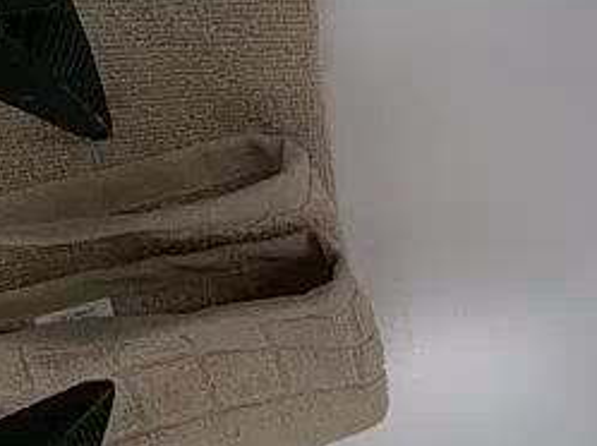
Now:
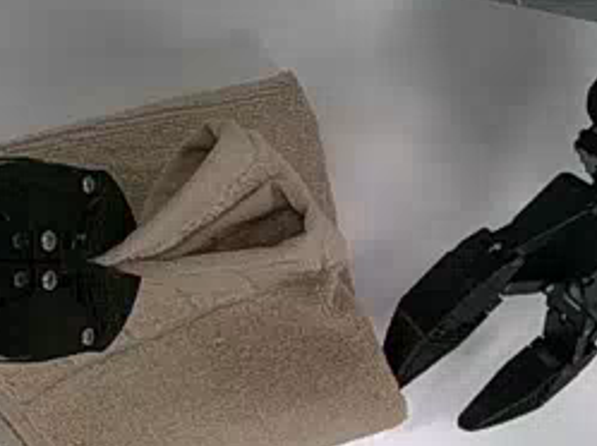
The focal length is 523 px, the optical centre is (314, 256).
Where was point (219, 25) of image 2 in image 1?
out of view
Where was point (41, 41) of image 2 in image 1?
out of view
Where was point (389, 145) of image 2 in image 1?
out of view
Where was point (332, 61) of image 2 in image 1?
out of view
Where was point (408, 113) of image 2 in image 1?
out of view
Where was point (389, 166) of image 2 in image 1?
out of view
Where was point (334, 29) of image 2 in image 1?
out of view
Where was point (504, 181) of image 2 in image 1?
out of view
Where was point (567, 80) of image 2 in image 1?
out of view
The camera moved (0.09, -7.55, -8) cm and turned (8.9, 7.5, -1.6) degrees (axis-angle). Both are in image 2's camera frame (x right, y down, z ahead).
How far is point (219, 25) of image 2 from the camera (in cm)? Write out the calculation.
Same point in image 1: out of view, so can't triangulate
Depth by eye ≈ 25.5 cm
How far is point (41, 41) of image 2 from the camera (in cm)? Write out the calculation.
Same point in image 1: out of view, so can't triangulate
Depth by eye ≈ 22.7 cm
